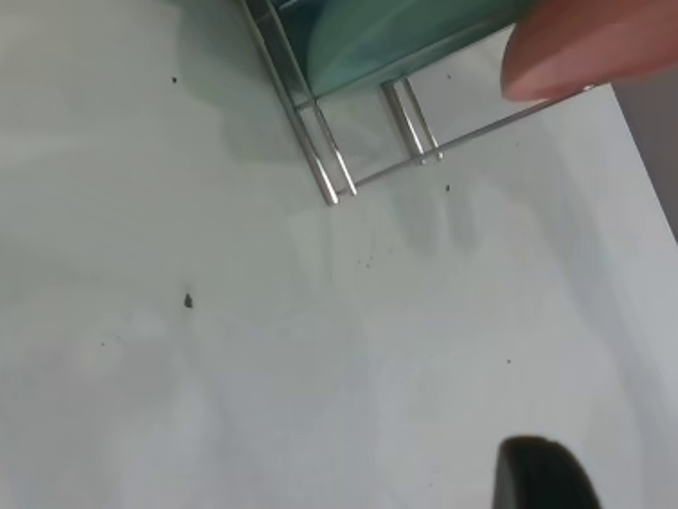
Input: At what distance from the camera does pixel column 362, row 508 appear?
Options: 0.171 m | 0.368 m
Output: 0.368 m
Input: How far is pixel column 421, row 150 from where the picture was taken?
Options: 0.678 m | 0.957 m | 0.480 m | 0.340 m
Output: 0.480 m
Input: camera to pixel column 236, row 151 distance pls
Options: 0.372 m | 0.218 m
Output: 0.372 m
Input: Estimate how far from the lens pixel column 247, row 222 is.
Options: 0.739 m | 0.364 m
Output: 0.364 m
Input: what's the real distance pixel column 448, row 490 to pixel column 362, row 508
Options: 0.059 m | 0.093 m
Output: 0.059 m
Input: Which one is closer to the lens, pixel column 641, row 240 or pixel column 448, row 490, in this image?
Options: pixel column 448, row 490 | pixel column 641, row 240
Output: pixel column 448, row 490
Input: Tell me if pixel column 468, row 330 is beyond 0.21 m from the camera.
Options: No | Yes
Output: Yes
Input: What is the direct line distance between pixel column 468, row 330 and pixel column 421, row 150?
Options: 0.043 m | 0.151 m | 0.285 m | 0.080 m
Output: 0.080 m
